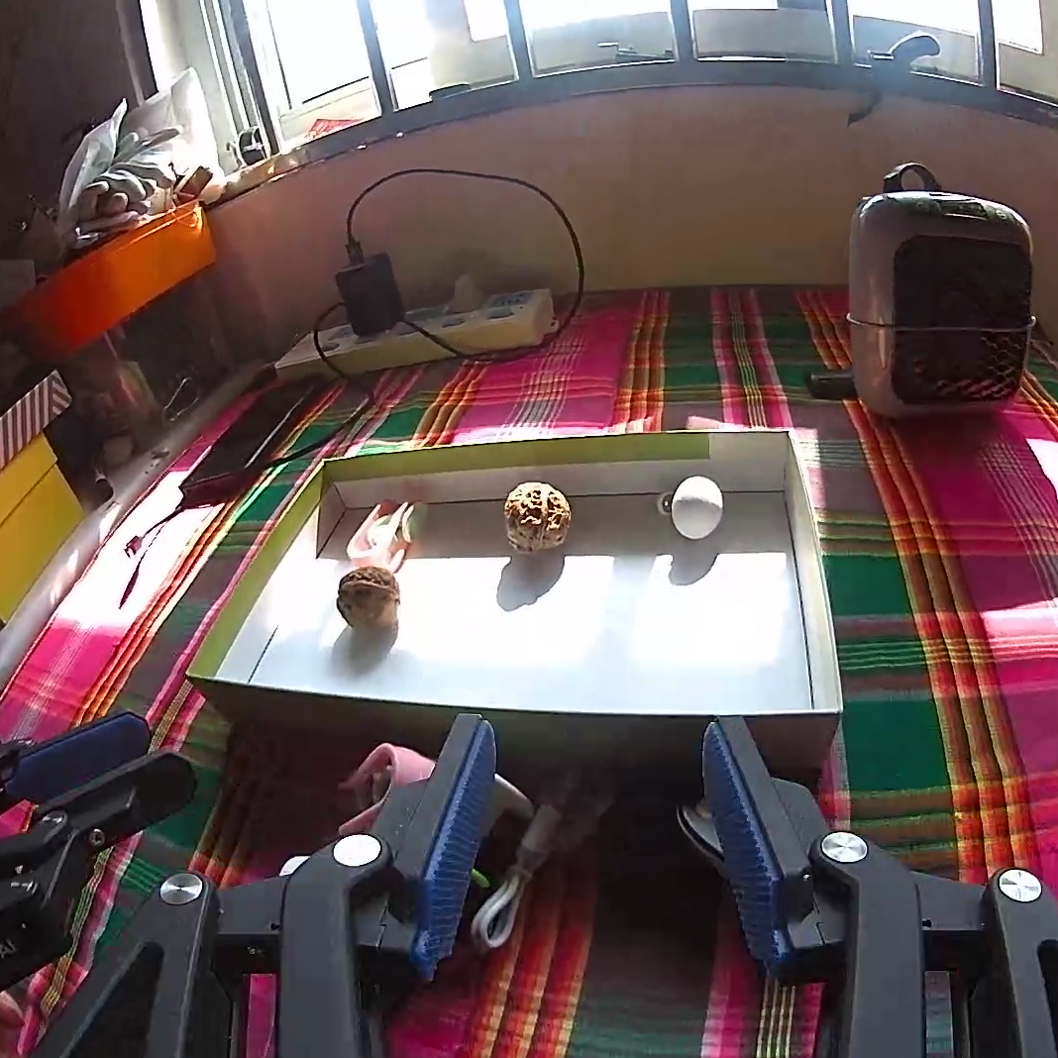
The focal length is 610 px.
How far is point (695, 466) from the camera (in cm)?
27.9
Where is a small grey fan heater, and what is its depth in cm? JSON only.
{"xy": [941, 266], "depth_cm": 24.8}
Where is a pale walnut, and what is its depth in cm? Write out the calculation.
Pixel: (534, 512)
Edge pixels: (537, 482), (537, 551)
Size in the image = 551 - 482 = 69 px
Real size ≈ 3.1 cm
Depth = focal length * real size / size in the image = 610 * 3.1 / 69 = 27.4 cm
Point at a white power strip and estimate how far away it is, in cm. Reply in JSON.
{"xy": [511, 320], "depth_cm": 44.4}
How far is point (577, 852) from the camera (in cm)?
17.9
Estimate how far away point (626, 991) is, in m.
0.14
